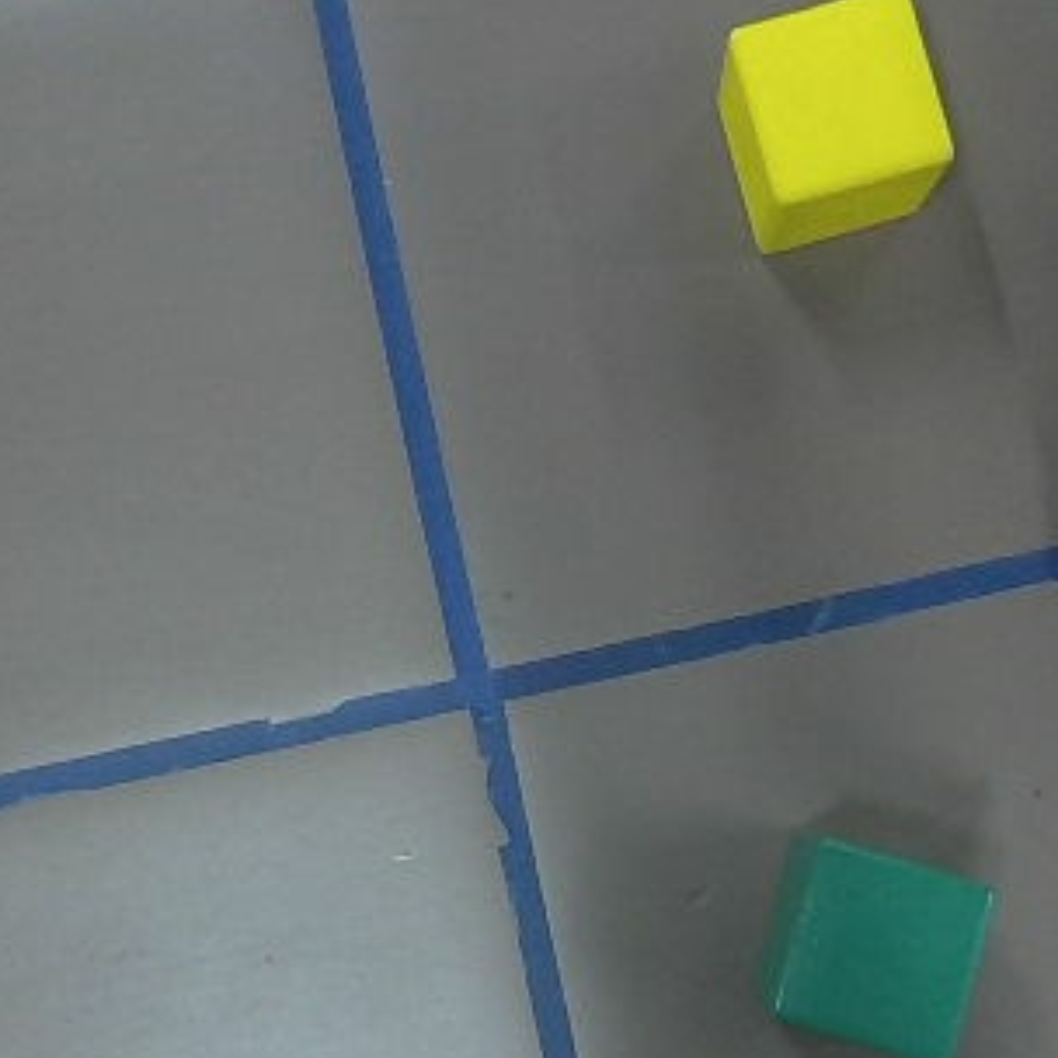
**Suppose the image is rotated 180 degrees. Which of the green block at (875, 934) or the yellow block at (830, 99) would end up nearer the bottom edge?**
The yellow block.

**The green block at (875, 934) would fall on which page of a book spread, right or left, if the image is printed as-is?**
Right.

